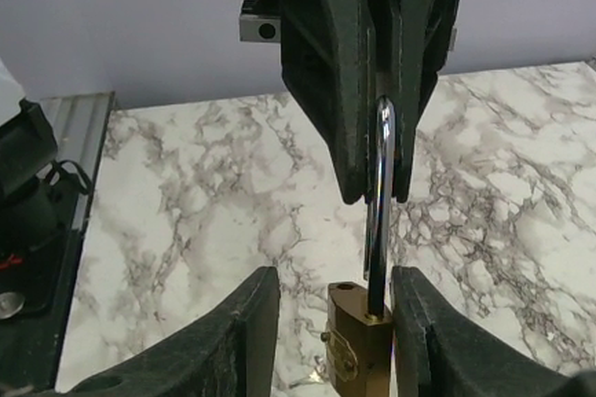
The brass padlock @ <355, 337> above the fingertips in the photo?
No.
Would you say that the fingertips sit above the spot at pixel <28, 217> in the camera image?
No.
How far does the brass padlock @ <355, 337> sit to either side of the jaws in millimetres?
I'd say 5 mm to the right.
